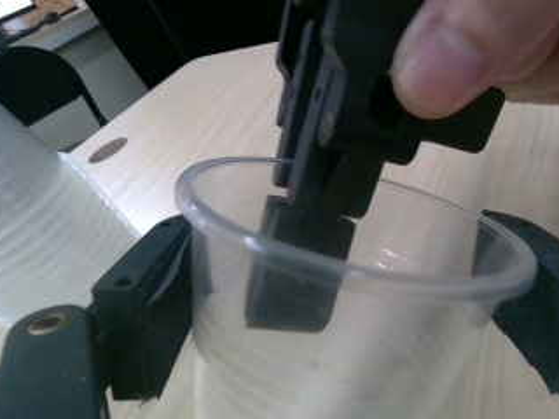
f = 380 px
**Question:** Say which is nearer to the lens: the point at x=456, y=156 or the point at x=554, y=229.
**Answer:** the point at x=554, y=229

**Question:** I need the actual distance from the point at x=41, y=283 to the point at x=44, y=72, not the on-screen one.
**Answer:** 97.8 cm

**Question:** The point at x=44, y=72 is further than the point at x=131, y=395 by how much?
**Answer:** 87.2 cm

